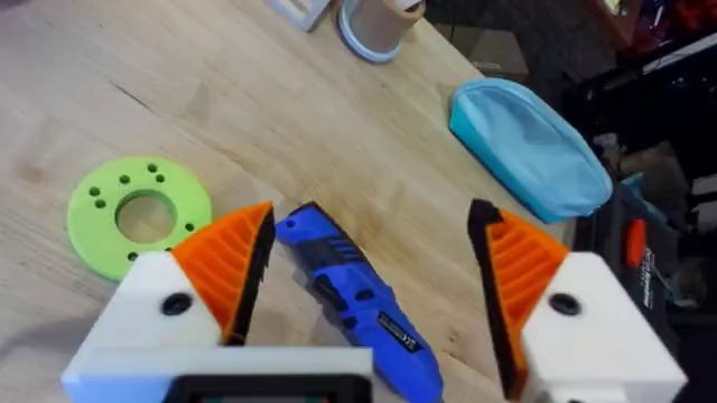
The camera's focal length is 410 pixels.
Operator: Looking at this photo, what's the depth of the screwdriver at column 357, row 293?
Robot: Approx. 32.9 centimeters
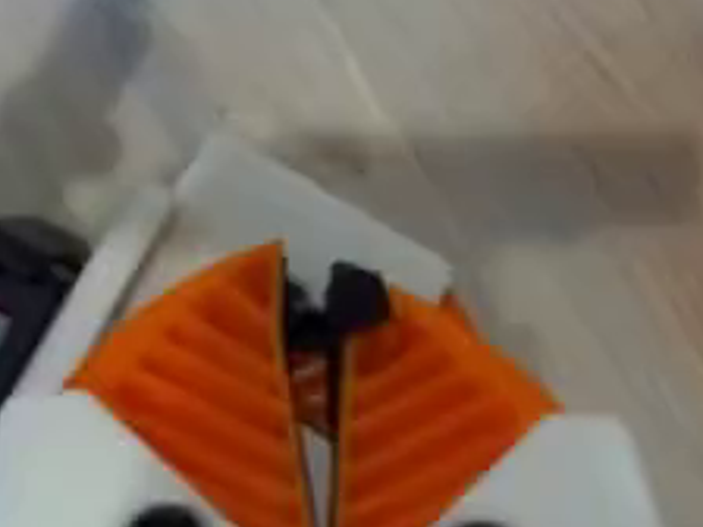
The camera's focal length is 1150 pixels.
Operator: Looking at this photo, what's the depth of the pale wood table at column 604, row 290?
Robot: Approx. 39.1 centimeters
